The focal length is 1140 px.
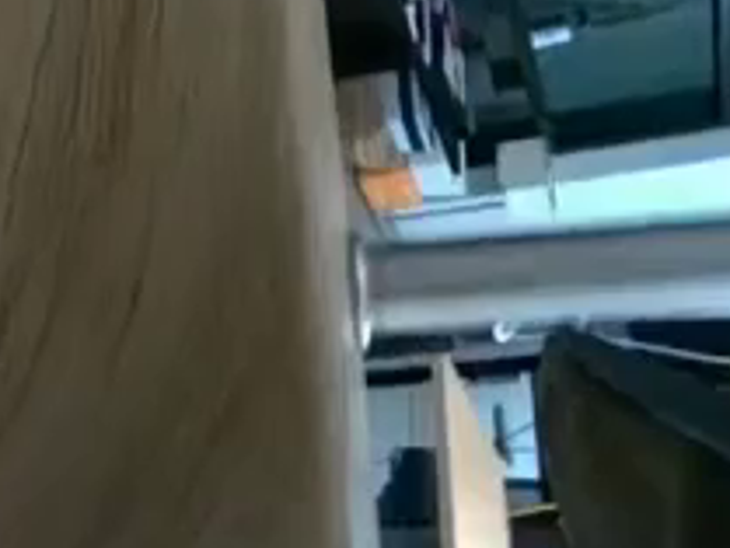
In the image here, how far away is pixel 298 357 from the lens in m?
0.088

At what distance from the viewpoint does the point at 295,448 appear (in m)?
0.088

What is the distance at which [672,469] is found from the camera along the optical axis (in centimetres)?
8.8

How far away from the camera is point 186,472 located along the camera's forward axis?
87 mm

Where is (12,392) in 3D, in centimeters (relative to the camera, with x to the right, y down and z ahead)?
(-2.7, 0.9, 8.3)

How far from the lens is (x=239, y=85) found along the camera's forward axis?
8.8cm

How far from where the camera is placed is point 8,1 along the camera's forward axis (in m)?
0.086

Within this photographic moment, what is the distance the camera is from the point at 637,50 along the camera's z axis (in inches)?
171.65

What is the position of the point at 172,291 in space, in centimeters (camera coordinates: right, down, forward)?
(-1.5, 0.1, 8.6)

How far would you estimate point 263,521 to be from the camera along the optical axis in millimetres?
89

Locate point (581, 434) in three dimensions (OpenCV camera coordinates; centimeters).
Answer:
(1.8, 1.3, 10.1)

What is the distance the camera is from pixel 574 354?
4.15 inches
